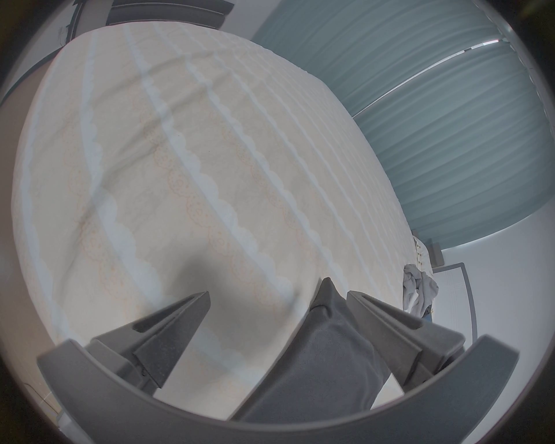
Is the surface at x=177, y=138 out past 4.8 centimeters from the camera? (Y/N) Y.
At what distance from the camera does the surface at x=275, y=237 appear? Use a full sentence. The distance between the camera and the surface at x=275, y=237 comes out to 15.0 centimeters.
From where the camera is, is the surface at x=332, y=168 the more distant one compared to the surface at x=373, y=132? (Y/N) N.
Please verify whether the lens is less than 8 centimeters from the surface at x=326, y=286. (Y/N) N.
